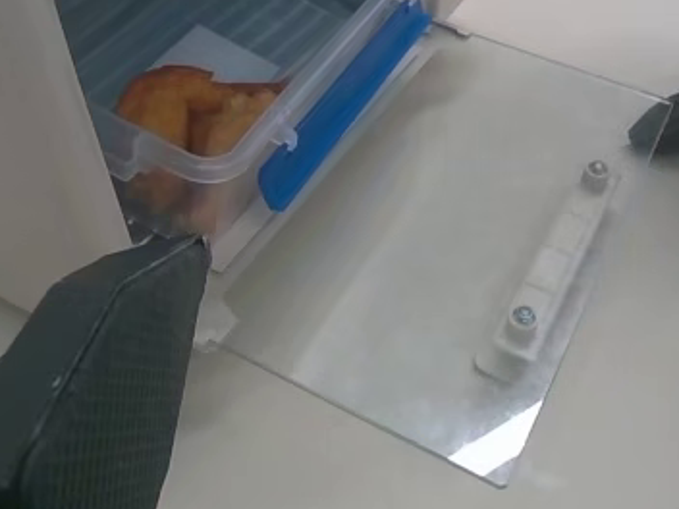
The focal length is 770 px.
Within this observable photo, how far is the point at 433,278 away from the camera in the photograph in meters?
0.36

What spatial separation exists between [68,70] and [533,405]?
8.76 inches

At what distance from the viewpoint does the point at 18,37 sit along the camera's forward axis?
19.4 cm

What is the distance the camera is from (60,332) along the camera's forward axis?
7.3cm

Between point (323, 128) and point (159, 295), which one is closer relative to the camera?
point (159, 295)

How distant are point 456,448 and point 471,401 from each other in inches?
0.86

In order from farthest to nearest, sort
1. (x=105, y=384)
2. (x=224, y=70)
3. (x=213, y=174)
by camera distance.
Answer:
(x=224, y=70) → (x=213, y=174) → (x=105, y=384)

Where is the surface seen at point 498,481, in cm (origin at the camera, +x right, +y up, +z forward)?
(6.4, -9.1, 30.4)

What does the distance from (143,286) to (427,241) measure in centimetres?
30.4

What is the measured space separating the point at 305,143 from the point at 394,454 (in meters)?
0.13

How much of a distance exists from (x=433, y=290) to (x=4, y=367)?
0.30 meters

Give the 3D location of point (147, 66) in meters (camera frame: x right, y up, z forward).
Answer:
(-0.091, 0.090, 0.370)

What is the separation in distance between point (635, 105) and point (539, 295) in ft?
0.50

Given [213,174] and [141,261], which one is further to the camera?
[213,174]

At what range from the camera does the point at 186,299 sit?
96mm

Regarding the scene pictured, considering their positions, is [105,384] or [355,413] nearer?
[105,384]

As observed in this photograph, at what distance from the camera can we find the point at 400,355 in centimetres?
34.0

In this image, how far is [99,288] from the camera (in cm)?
7.9

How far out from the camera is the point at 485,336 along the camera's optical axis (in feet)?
1.12

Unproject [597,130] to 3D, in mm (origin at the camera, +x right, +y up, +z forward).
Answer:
(146, 71, 419)

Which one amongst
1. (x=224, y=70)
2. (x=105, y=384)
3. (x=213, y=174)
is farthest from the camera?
(x=224, y=70)

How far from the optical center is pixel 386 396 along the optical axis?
12.94 inches

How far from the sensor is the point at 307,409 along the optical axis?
329 mm
